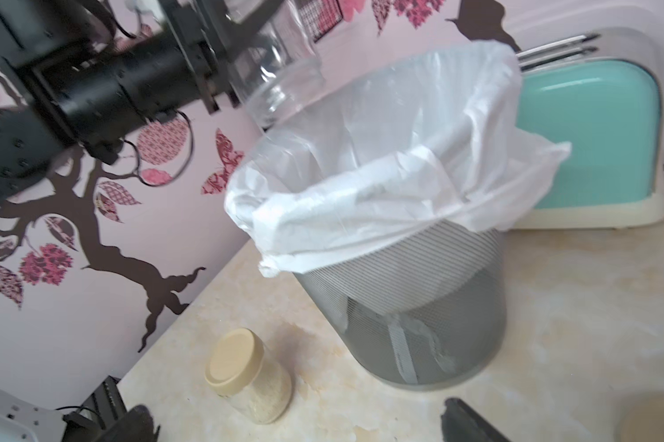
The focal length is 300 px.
If someone wants to set a spoon beside the beige lid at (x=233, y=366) on the same side as the gripper, which side, left or right, in the camera's view should they use?
Options: right | left
right
If the beige lid and the mint toaster were packed into a tray keeping their left-to-right order from the photo, which end would the mint toaster go in, right or left?
Options: right | left
right
After rotating the image 180 degrees, would the mint toaster be shown higher than the beige lid?
Options: no | yes
no
Would swinging the camera left bring the mint toaster closer to the middle of the image?
Options: yes | no
no
